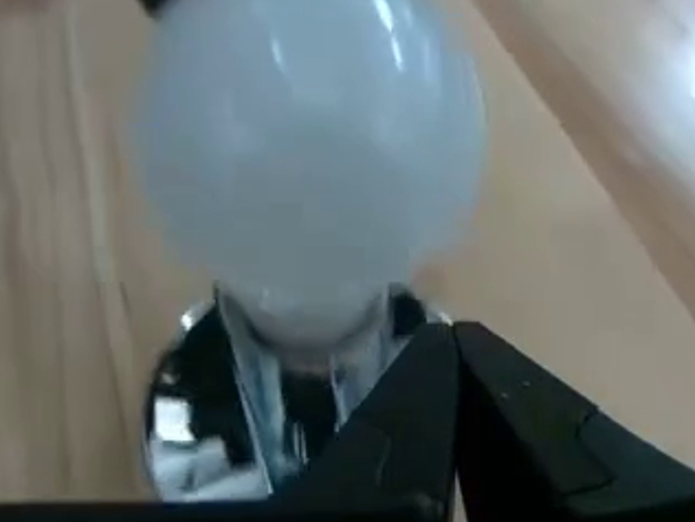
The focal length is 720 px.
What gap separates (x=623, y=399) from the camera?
0.224m

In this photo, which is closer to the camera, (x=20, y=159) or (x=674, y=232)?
(x=674, y=232)

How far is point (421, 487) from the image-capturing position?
0.061 m

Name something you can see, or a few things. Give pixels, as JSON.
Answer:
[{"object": "bulb", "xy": [309, 139]}]

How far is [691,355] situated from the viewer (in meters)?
0.233

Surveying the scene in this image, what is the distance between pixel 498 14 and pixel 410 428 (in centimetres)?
30.4

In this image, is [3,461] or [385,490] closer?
[385,490]

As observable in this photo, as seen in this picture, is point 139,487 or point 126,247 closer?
point 139,487

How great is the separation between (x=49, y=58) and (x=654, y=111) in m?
0.264

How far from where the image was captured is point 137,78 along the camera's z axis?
1.018ft

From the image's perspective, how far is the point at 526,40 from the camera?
0.324m

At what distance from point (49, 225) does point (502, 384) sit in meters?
0.224

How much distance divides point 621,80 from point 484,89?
64 mm

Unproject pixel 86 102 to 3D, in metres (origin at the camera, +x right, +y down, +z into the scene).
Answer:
(-0.107, -0.066, 0.302)

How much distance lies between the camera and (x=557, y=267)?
0.831ft

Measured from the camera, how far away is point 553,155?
0.931ft

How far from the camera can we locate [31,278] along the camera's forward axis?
0.254 meters

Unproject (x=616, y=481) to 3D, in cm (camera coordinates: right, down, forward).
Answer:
(2.3, 1.9, 6.0)
